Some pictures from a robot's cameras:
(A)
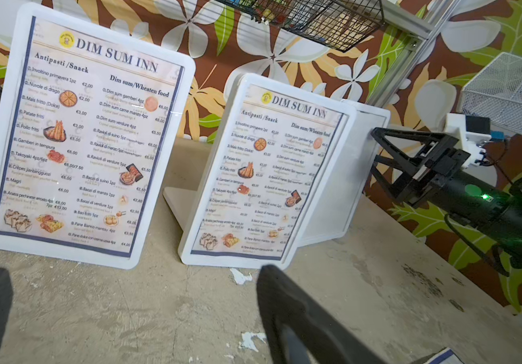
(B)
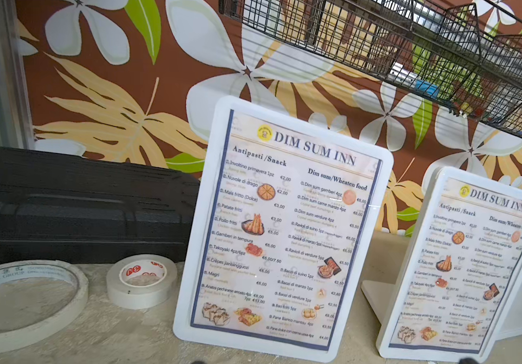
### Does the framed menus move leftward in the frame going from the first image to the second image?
no

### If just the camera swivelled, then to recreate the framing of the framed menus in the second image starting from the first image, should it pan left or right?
left

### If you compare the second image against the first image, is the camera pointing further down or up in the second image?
up

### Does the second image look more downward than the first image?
no

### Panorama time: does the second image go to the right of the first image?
no

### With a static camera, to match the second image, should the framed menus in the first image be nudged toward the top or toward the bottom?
toward the bottom

